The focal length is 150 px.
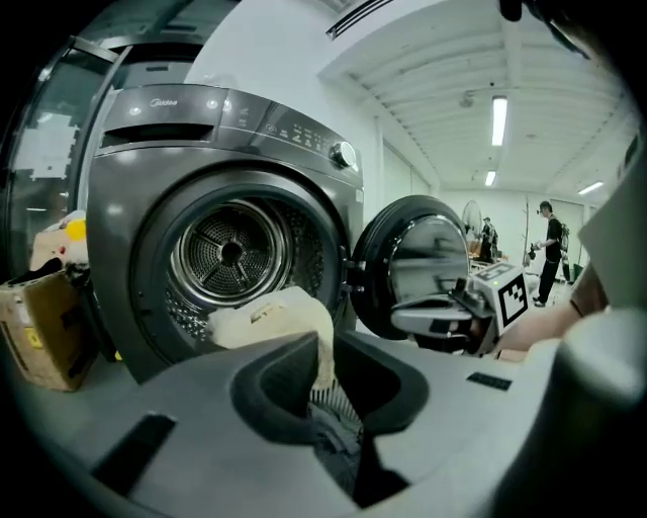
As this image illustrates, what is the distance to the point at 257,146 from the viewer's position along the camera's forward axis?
0.665ft

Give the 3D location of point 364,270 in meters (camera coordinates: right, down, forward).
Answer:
(0.102, 0.032, 0.381)

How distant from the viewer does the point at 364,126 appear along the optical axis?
1.603 m

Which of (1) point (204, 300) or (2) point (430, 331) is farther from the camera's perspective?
(1) point (204, 300)

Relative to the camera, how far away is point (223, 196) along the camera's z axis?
0.206 meters

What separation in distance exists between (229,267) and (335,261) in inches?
20.01

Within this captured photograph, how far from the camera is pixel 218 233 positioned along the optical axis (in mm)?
573

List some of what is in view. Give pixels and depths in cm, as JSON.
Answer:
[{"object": "drum", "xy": [232, 251], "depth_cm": 61.8}]

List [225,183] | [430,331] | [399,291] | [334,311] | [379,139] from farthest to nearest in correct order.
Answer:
[379,139], [334,311], [399,291], [225,183], [430,331]

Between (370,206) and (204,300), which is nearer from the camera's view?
(204,300)

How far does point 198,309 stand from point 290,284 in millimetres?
434

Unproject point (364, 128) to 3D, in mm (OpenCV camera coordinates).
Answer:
(523, -1688, 1605)

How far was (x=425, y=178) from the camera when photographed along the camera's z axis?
3.662 meters

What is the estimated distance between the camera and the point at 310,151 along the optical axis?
271 mm

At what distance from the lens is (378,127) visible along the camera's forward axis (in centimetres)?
178.0

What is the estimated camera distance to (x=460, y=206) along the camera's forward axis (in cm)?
403.4

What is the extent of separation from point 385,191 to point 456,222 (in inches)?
89.17

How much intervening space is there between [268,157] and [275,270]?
0.600 m
